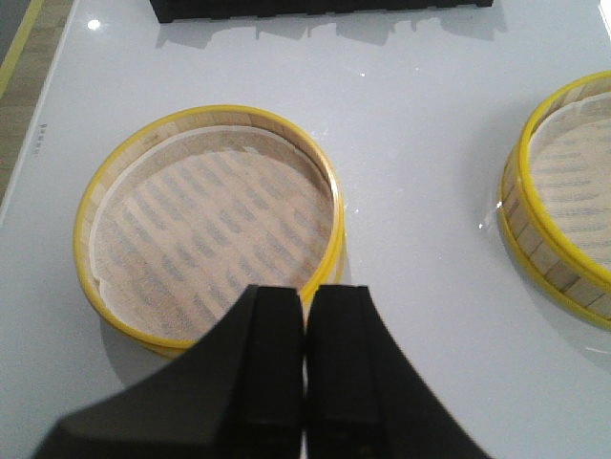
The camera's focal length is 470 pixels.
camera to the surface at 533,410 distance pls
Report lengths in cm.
34.7
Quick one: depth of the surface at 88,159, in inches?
19.5
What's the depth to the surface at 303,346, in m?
0.091
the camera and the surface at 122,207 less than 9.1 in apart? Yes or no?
No.
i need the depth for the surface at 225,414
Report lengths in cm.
6.7
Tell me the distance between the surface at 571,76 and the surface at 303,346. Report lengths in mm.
509
